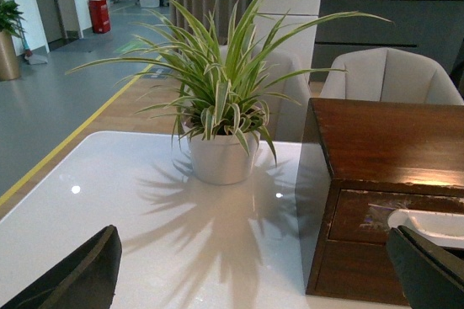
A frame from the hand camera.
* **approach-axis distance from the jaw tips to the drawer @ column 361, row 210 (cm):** 23.2
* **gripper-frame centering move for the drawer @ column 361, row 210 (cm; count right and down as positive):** (+15.6, +16.8)
